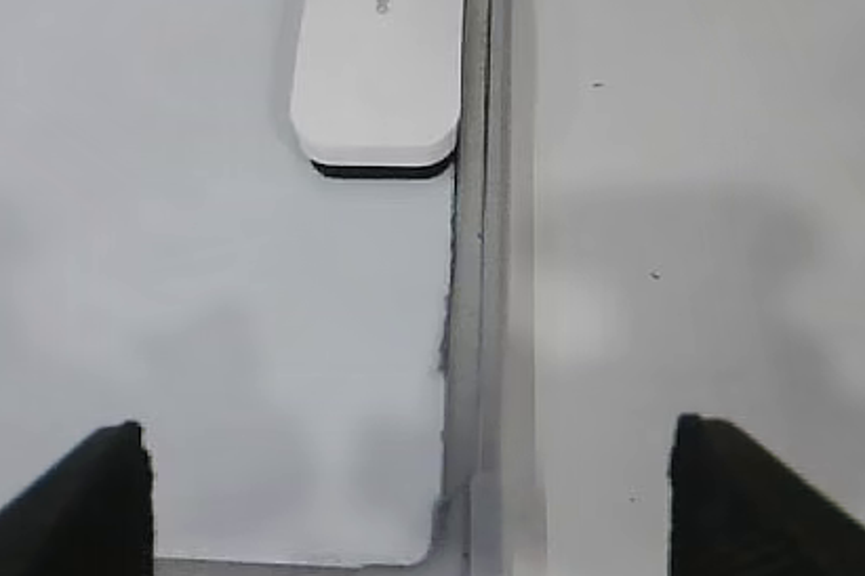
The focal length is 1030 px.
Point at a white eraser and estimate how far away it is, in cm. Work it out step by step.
Pixel: (375, 101)
Edge pixels: (300, 38), (461, 44)
Size in pixels = sqrt((461 - 300)**2 + (44 - 38)**2) = 161 px
Real size ~ 6.2 cm
Distance = focal length * real size / size in pixels = 1030 * 6.2 / 161 = 39.7 cm
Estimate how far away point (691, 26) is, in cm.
44.7
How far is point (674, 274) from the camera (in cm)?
37.7
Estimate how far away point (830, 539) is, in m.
0.091
